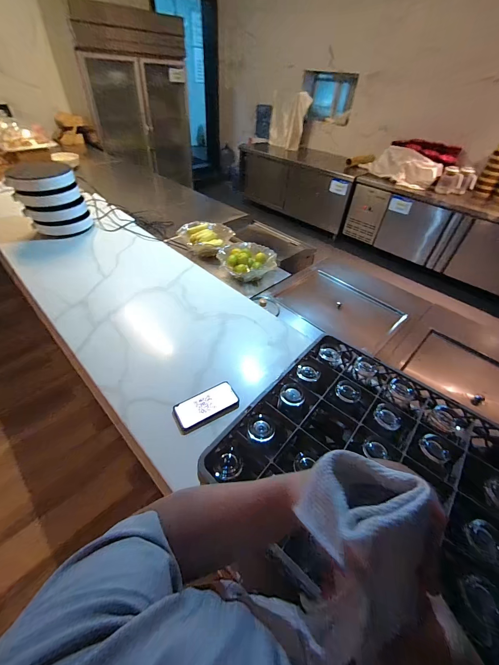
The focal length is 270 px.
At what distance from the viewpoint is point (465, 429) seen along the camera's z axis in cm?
61.1

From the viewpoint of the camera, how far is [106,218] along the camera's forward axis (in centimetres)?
154.6

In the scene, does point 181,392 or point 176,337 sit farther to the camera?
point 176,337

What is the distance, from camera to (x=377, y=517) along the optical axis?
203 millimetres

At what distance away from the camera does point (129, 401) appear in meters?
0.72

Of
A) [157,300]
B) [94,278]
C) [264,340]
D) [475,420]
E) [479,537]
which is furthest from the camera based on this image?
[94,278]

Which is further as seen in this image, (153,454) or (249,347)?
(249,347)

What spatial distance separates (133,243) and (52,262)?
1.193 ft

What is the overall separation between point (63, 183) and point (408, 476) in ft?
5.74

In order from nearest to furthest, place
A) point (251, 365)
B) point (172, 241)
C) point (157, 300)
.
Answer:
point (251, 365) < point (157, 300) < point (172, 241)

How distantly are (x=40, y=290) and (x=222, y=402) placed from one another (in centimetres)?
85.0

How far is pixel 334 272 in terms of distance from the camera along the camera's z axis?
1577 mm

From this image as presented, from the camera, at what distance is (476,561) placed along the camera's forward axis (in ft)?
1.36

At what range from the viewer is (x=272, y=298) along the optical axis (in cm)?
125.6

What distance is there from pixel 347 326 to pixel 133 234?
117.7cm

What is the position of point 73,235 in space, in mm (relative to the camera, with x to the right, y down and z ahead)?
(-957, -527, 1495)

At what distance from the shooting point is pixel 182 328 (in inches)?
36.77

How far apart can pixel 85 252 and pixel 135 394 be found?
0.93 metres

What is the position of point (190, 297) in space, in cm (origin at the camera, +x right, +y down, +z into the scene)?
(-22.9, -13.5, 107.2)

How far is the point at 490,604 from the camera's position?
1.240 ft

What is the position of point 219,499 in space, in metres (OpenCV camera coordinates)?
(-0.037, 0.206, 0.339)

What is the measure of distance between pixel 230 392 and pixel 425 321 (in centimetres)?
101.0

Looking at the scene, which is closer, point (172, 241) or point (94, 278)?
point (94, 278)
